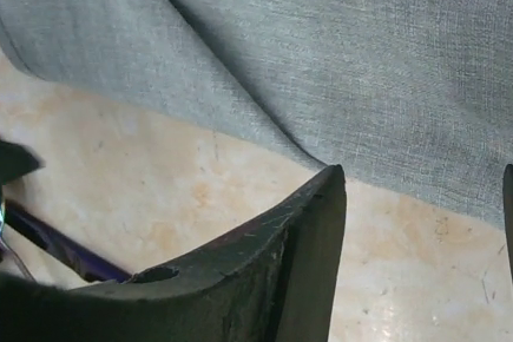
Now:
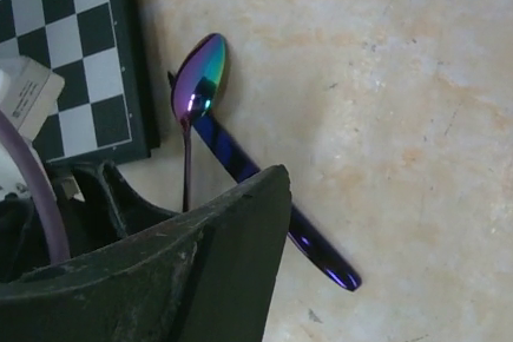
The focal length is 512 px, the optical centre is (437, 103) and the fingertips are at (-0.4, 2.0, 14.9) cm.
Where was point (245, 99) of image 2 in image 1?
[44, 188]
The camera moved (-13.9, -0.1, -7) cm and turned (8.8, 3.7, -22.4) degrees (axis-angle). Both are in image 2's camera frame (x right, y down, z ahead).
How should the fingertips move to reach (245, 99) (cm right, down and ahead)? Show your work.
Match in image 1: (44, 188)
Lens distortion: small
Corrected for the turn = (44, 188) rotated by (-8.8, -3.7, 22.4) degrees = (-36, 99)
Disparity in x = -36 − 245 = -281 px
Pixels from centre = -36 − 437 = -473 px
Depth = (focal length × move right − pixels from centre × move ahead) / disparity = (512 × (-13.9) − (-473) × (-7)) / (-281) = (-7116.8 − 3311) / (-281) = -10427.8 / (-281) = 37.1 cm
Right of the camera = (x − centre x) × depth / focal length = (245 − 437) × 37.1 / 512 = -13.9 cm
Down from the camera = (y − centre y) × depth / focal length = (99 − 103) × 37.1 / 512 = -0.3 cm
Offset = (right, down, depth) − fingertips = (-13.9, -0.3, 37.1) − (-0.4, 2.0, 14.9) = (-13.5, -2.3, 22.2) cm
Would closing now pinch that exact spot? no
